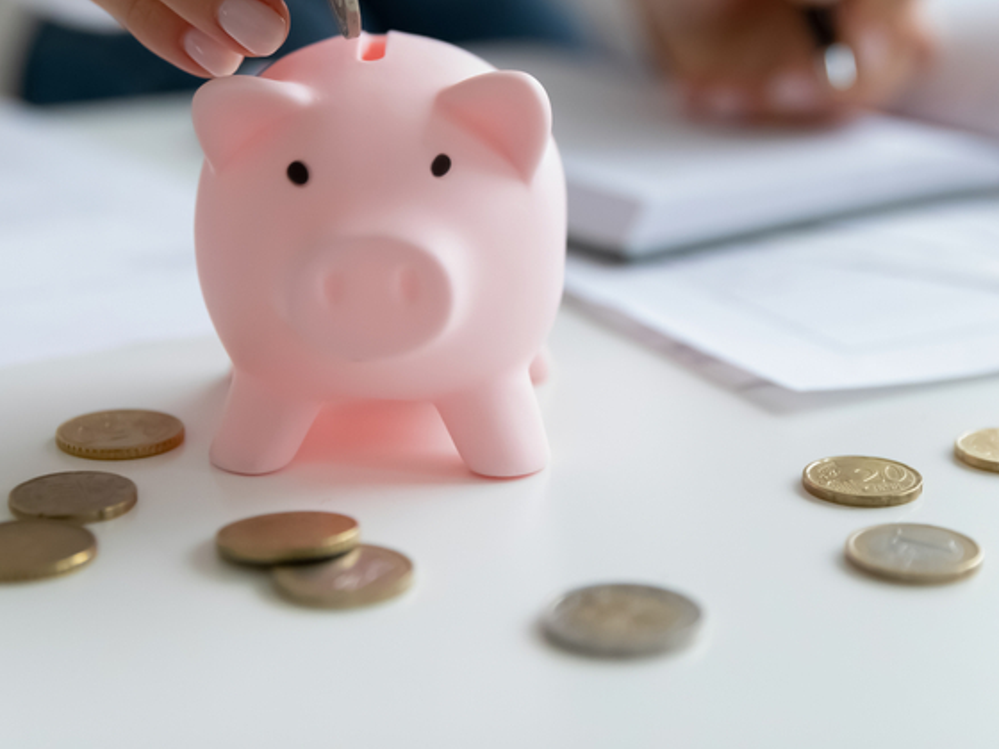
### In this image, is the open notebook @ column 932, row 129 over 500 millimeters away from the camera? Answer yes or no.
yes

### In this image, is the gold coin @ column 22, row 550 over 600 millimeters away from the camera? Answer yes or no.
no

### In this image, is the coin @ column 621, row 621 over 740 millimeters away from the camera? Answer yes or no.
no

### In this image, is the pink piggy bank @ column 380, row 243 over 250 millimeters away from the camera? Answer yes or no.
yes

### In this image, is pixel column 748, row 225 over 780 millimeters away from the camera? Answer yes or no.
no

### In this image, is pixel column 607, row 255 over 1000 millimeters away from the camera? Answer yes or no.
no

